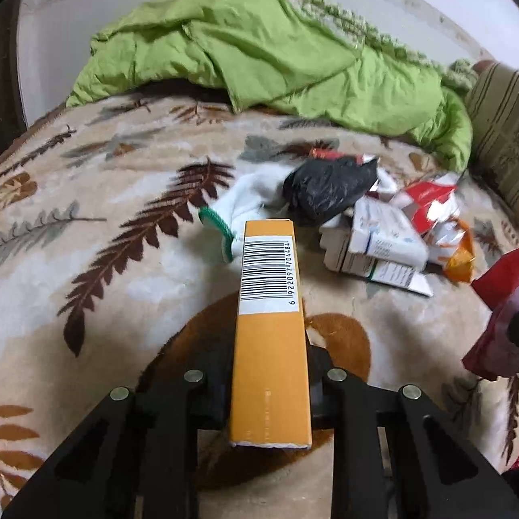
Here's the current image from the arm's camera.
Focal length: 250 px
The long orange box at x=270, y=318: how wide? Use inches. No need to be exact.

1 inch

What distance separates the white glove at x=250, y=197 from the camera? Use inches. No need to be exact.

7 inches

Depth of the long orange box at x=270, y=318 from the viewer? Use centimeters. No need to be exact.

9 centimeters

